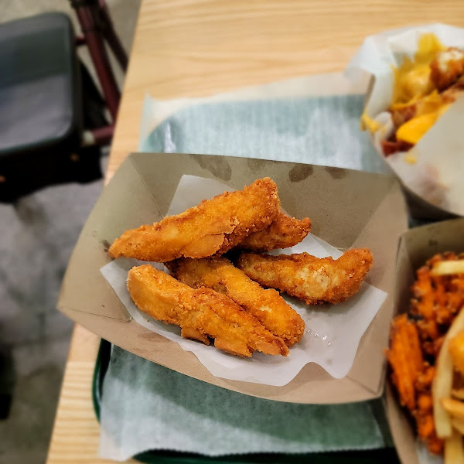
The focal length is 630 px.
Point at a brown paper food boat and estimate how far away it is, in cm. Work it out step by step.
Location: (299, 196)
Edges: (73, 252), (392, 264)
Size in pixels = √((392 - 73)² + (264 - 252)²) = 319 px
True size ≈ 20.1 cm
Depth = focal length × true size / size in pixels = 630 × 20.1 / 319 = 39.7 cm
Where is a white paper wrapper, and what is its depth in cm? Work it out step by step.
Location: (319, 322)
Edges: (117, 259), (356, 347)
Size in pixels = √((356 - 117)² + (347 - 259)²) = 255 px
True size ≈ 15.3 cm
Depth = focal length × true size / size in pixels = 630 × 15.3 / 255 = 37.8 cm
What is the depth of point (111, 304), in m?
0.388
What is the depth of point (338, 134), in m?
0.513
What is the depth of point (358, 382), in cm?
33.3
